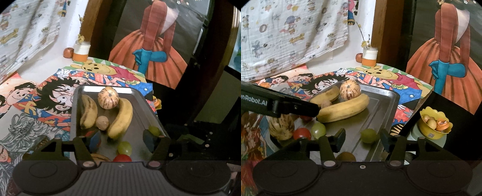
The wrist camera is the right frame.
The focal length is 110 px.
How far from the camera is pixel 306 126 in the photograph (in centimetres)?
20.1

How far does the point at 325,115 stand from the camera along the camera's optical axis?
20.0cm

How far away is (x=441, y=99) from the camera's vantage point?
614mm

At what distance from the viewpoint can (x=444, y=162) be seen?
45 mm

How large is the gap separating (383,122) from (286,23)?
1.650 ft

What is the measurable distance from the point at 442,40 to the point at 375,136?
700mm

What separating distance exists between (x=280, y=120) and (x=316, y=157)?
0.08m

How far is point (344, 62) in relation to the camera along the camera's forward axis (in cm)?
62.3

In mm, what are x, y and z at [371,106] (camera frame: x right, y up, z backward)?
(21, -7, -271)

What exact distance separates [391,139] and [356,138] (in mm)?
102

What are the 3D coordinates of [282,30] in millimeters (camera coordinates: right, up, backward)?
(-321, 291, -288)

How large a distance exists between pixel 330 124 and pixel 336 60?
1.591 feet

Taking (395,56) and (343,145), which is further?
(395,56)

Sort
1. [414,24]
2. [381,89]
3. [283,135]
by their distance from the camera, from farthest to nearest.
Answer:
[414,24]
[381,89]
[283,135]

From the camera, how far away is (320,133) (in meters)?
0.17

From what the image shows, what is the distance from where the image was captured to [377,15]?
0.51m

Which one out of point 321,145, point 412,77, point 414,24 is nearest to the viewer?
point 321,145

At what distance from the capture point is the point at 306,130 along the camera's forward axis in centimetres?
16.3

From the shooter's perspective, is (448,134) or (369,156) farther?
(448,134)

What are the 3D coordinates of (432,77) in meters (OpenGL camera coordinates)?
(0.457, 0.171, -0.616)

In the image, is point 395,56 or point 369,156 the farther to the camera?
point 395,56

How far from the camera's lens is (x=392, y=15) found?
0.52 m

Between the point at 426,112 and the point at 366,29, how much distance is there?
636 millimetres
